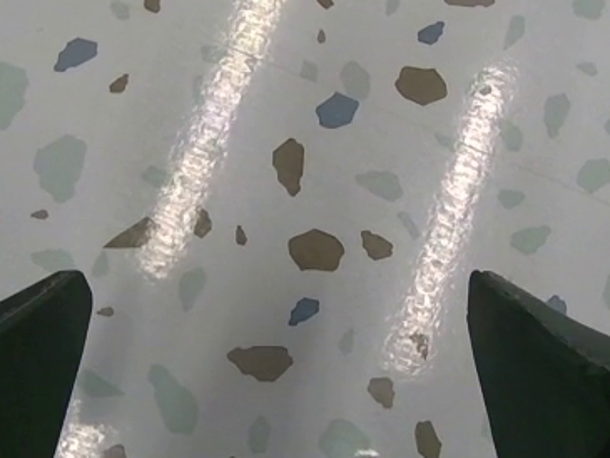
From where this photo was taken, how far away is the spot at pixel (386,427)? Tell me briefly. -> The spot at pixel (386,427) lies at roughly 8.8 inches from the camera.
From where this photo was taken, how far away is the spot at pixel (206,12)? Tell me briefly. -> The spot at pixel (206,12) lies at roughly 8.8 inches from the camera.
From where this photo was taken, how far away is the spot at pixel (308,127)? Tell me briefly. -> The spot at pixel (308,127) lies at roughly 8.9 inches from the camera.
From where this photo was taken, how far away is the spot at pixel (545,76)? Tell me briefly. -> The spot at pixel (545,76) lies at roughly 9.4 inches from the camera.
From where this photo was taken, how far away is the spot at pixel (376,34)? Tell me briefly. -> The spot at pixel (376,34) lies at roughly 9.1 inches from the camera.
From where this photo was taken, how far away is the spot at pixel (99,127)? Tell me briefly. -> The spot at pixel (99,127) lies at roughly 8.6 inches from the camera.
